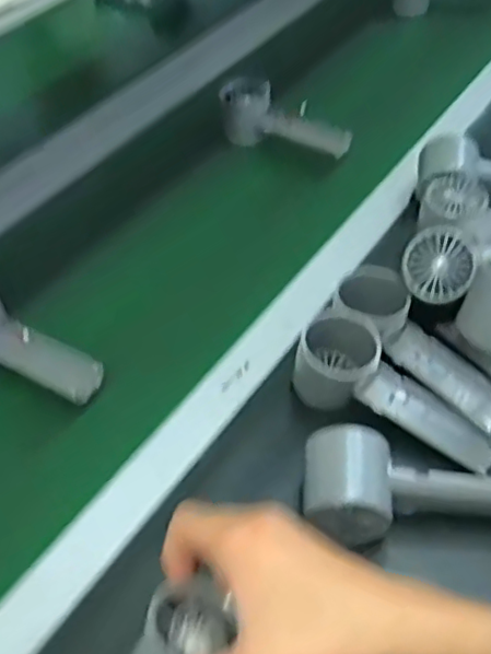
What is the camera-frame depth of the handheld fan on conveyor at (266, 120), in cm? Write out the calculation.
Edge pixels: (223, 115), (352, 133)
True span across the line of sight ≈ 14.6 cm
Span in the image = √((352 − 223)² + (133 − 115)²) = 130 px
Focal length ≈ 680 px
Distance from the camera = focal length × true span ÷ span in the image = 680 × 14.6 ÷ 130 = 76.4 cm
